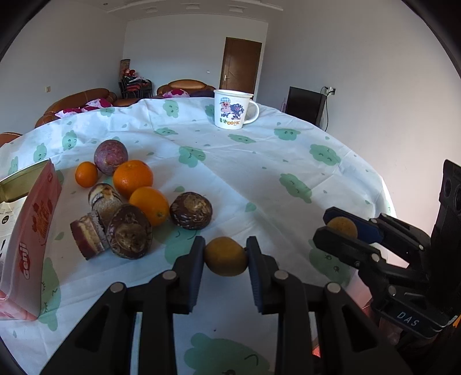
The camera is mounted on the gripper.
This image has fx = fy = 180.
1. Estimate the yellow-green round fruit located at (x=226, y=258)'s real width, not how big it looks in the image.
0.028 metres.
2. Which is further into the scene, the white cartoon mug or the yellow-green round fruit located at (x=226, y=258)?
The white cartoon mug.
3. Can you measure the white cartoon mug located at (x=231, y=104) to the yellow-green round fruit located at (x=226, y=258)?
0.382 metres.
